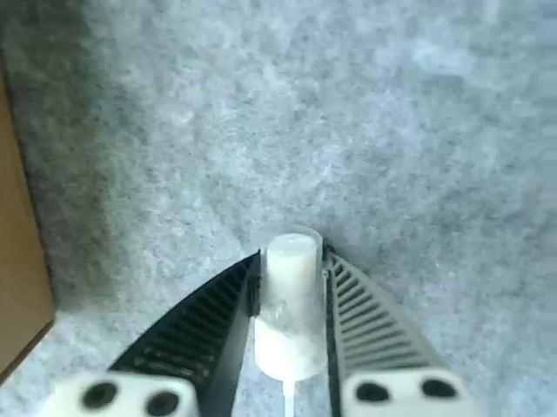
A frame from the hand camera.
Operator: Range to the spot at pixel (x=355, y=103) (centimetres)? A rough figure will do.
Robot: 10 cm.
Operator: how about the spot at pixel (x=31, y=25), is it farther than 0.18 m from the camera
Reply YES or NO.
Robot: NO
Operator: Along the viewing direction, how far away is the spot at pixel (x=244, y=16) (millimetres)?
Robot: That's 94 mm.
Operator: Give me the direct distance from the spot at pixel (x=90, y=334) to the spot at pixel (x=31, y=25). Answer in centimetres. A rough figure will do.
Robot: Roughly 10 cm in a straight line.
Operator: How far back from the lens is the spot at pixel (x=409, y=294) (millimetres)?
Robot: It's roughly 124 mm from the lens.
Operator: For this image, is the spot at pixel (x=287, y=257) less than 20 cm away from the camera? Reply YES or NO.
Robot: YES
